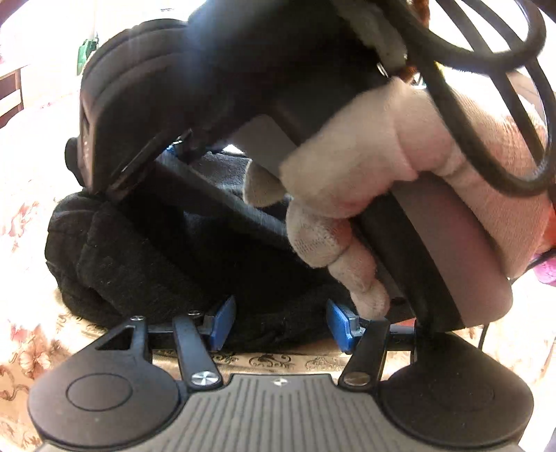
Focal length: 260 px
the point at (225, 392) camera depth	5.6 centimeters.
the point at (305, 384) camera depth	5.9 centimeters.
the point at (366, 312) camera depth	9.5 centimeters.
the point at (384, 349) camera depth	7.6 centimeters.
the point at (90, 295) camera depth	13.1 centimeters.
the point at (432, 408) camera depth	4.5 centimeters.
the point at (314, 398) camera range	5.4 centimeters.
